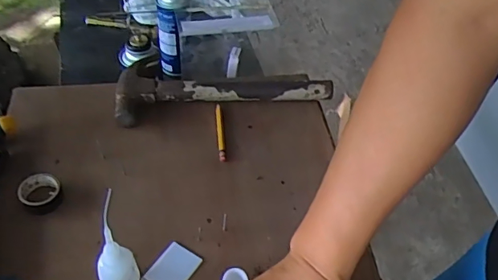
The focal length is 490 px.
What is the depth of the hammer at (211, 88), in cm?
67.9
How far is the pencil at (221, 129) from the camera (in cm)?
64.2
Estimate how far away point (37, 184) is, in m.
0.544
